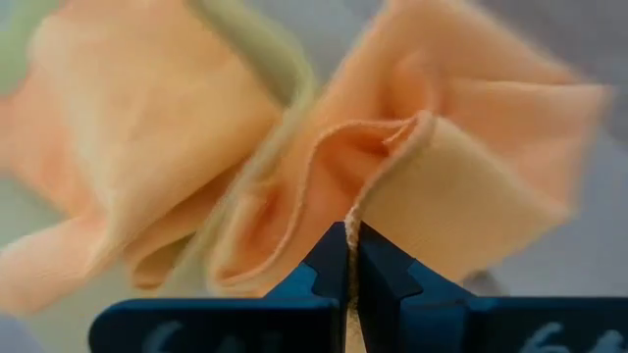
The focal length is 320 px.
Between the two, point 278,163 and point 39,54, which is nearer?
point 278,163

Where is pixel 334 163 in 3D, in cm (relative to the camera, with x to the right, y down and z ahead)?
(0.7, -0.7, 12.8)

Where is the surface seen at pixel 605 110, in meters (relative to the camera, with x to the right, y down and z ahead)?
(0.140, -0.034, 0.153)

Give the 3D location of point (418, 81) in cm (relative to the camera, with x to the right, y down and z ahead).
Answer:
(4.4, -4.2, 13.6)

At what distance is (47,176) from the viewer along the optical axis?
0.683 feet

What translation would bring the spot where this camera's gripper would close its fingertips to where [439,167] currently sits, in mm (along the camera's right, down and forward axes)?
(34, -24, 5)

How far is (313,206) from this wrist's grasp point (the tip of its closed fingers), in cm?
2.1

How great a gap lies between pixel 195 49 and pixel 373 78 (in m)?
0.10

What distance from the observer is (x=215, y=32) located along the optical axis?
0.601ft

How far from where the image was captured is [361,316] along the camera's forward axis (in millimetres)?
87

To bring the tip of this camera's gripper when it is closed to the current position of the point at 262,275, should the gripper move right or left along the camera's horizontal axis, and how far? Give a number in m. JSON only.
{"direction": "left", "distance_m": 0.031}

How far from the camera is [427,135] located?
0.11 meters

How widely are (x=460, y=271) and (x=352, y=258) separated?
0.07 m

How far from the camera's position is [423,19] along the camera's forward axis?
134 mm

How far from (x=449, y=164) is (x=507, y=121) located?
4.2cm

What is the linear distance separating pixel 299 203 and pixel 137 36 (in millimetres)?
135

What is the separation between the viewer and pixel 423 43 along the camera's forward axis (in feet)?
0.45

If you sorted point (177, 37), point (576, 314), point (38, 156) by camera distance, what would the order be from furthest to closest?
point (38, 156), point (177, 37), point (576, 314)

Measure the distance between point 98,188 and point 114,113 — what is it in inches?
1.49

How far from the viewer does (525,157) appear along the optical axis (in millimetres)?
132

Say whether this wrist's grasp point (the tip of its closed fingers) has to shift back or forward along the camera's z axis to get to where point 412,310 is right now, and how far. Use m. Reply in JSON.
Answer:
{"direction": "back", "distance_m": 0.058}

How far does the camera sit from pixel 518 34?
16.0 centimetres

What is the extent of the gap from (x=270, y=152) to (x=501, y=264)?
13.4 centimetres

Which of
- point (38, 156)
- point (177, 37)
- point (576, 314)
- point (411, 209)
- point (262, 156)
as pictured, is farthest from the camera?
point (38, 156)

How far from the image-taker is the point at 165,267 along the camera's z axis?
17.0 cm

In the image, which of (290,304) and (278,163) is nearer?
(290,304)
